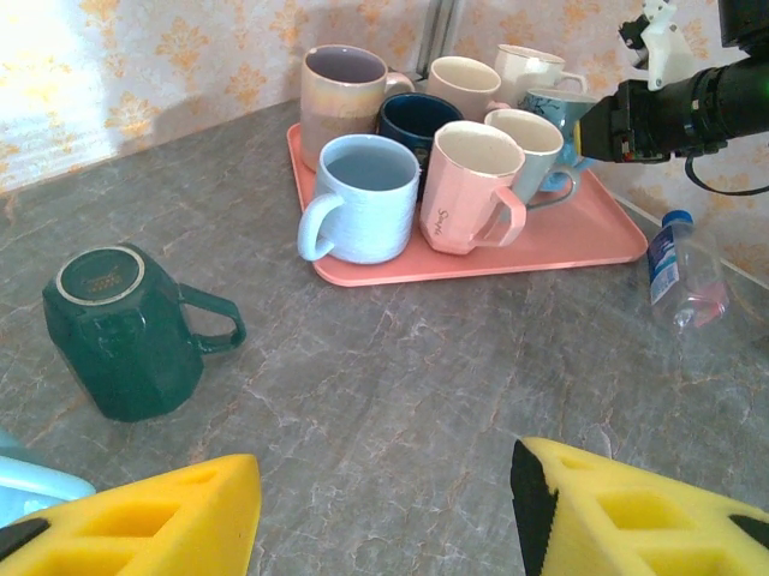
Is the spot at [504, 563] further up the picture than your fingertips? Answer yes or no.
no
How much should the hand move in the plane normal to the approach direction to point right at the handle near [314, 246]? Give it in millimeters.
62 mm to the left / 73 mm down
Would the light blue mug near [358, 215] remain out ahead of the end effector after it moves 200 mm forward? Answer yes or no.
yes
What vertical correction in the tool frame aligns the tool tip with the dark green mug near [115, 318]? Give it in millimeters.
58 mm down
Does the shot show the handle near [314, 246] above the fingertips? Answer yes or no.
yes
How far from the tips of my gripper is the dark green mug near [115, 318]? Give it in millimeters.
228 mm
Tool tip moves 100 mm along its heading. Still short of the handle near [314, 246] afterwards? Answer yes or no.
yes
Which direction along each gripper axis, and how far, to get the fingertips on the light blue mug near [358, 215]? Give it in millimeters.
24 mm to the left / 50 mm down / 330 mm forward
